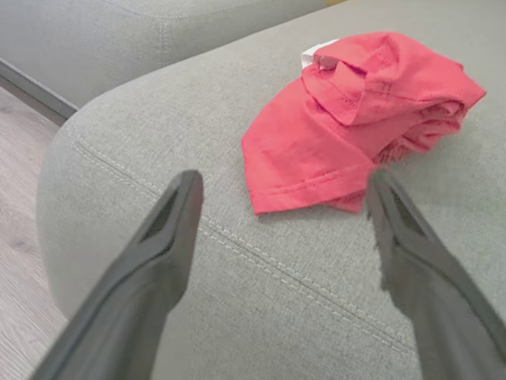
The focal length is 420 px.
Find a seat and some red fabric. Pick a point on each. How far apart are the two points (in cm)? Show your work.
Seat: at (288, 374), depth ≈ 28.5 cm
Red fabric: at (385, 96), depth ≈ 30.5 cm
Offset across the image ≈ 20.4 cm
Depth offset = 30.5 − 28.5 = 2.0 cm
Straight-line distance = √(offset across the image² + depth offset²) = √(20.4² + 2.0²) = 20.5 cm
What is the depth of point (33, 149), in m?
0.838
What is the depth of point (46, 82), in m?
0.827
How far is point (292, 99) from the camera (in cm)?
34.7
